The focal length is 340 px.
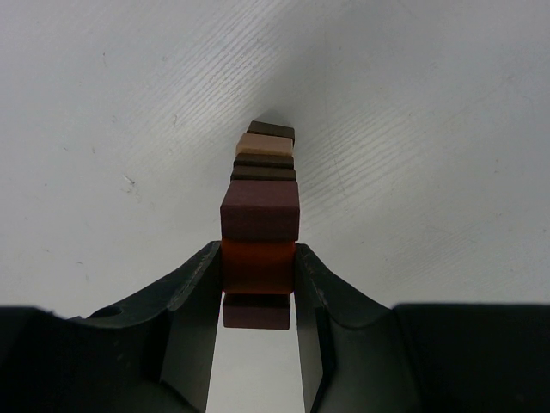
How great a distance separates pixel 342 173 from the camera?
24.0 centimetres

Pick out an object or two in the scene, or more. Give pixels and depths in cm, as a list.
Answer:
- orange block (258, 257): 13.6 cm
- tabletop (412, 128): 22.4 cm
- maroon block (260, 217): 13.0 cm

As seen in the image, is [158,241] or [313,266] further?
[158,241]

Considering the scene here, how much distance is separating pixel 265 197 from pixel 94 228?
19.6cm

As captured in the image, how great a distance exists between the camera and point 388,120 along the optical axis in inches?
8.76

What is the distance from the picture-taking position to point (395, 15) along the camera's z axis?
0.642ft

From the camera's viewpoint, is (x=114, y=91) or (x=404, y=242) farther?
(x=404, y=242)

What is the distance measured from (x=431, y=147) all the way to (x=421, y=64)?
5.5 centimetres

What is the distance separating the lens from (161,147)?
238 millimetres

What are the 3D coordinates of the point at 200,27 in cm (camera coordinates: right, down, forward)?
(-4.3, -11.3, 20.3)

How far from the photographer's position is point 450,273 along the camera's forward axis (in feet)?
0.896

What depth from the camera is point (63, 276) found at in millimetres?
294

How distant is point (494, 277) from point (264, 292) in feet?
0.752

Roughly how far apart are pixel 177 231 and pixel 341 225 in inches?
5.09

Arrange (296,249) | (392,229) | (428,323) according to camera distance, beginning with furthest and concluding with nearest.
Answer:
(392,229), (296,249), (428,323)

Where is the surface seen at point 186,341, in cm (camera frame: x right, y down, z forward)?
(-2.2, 3.3, 8.5)

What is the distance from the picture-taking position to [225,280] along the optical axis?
139mm

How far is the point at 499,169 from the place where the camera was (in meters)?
0.233
